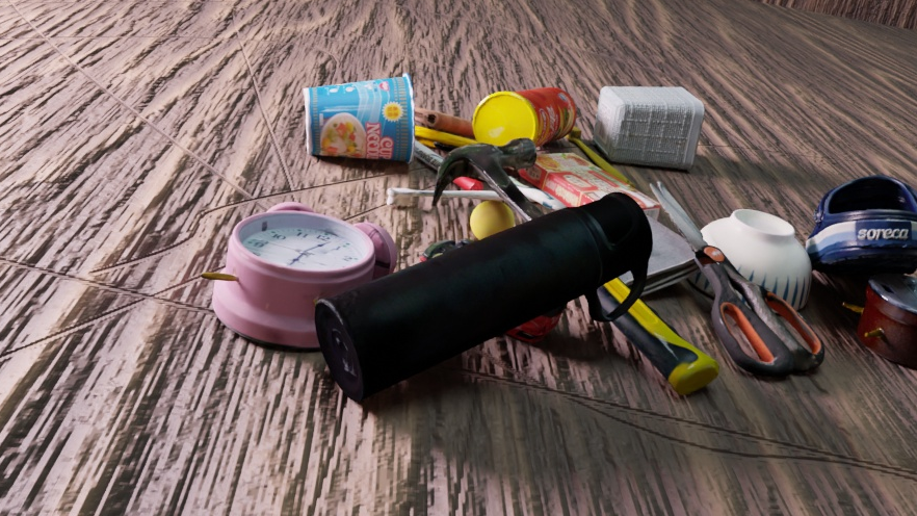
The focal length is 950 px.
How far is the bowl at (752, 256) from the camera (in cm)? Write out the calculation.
Opposite edges: (701, 227), (808, 295)
Physical size across the line of sight ≈ 11.8 cm
Size in the image = sqrt((808 - 701)^2 + (295 - 227)^2) = 127 px
Distance = focal length * physical size / size in the image = 950 * 11.8 / 127 = 88.3 cm
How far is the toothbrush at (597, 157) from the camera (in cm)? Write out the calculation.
Opposite edges: (572, 126), (635, 187)
Physical size across the line of sight ≈ 10.6 cm
Size in the image = sqrt((635 - 572)^2 + (187 - 126)^2) = 88 px
Distance = focal length * physical size / size in the image = 950 * 10.6 / 88 = 114.4 cm
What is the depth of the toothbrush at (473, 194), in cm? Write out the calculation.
Opposite edges: (386, 195), (542, 195)
Physical size across the line of sight ≈ 15.6 cm
Size in the image = 542 - 386 = 156 px
Distance = focal length * physical size / size in the image = 950 * 15.6 / 156 = 95.0 cm
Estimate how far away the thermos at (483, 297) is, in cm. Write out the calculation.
Opposite edges: (319, 348), (651, 242)
Physical size across the line of sight ≈ 23.9 cm
Size in the image = sqrt((651 - 319)^2 + (348 - 242)^2) = 349 px
Distance = focal length * physical size / size in the image = 950 * 23.9 / 349 = 65.1 cm
